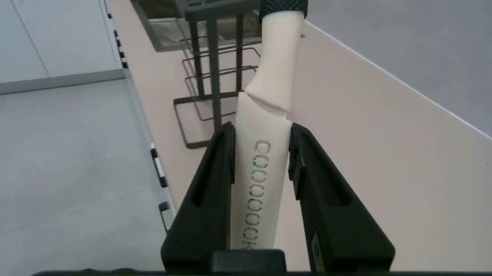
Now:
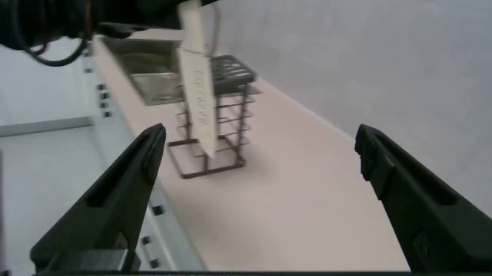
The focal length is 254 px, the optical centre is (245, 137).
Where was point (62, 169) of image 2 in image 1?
[97, 123]
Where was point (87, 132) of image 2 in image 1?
[121, 85]
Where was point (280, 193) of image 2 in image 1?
hidden
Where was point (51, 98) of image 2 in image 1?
[82, 49]
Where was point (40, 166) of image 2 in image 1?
[78, 119]
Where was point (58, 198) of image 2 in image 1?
[93, 151]
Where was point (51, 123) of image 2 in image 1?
[87, 76]
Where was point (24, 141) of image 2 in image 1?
[64, 94]
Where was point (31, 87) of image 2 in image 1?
[62, 37]
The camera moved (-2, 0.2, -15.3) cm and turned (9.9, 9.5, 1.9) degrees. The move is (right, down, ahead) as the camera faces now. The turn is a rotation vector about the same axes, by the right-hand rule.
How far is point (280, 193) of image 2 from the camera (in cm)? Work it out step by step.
Same point in image 1: hidden, so can't triangulate
Depth by eye: about 50.1 cm
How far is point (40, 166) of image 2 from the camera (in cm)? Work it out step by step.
Same point in image 1: (78, 119)
Lens distortion: small
With the camera's turn undone = (78, 119) rotated by (-9.9, -9.5, -1.9) degrees = (9, 171)
Shift in x = 9 - 40 = -31 px
Pixels from centre = 9 - 245 = -236 px
Depth = (focal length * move right - pixels from centre * move ahead) / shift = (254 * (-2) - (-236) * (-15.3)) / (-31) = (-508 - 3610.8) / (-31) = -4118.8 / (-31) = 132.9 cm
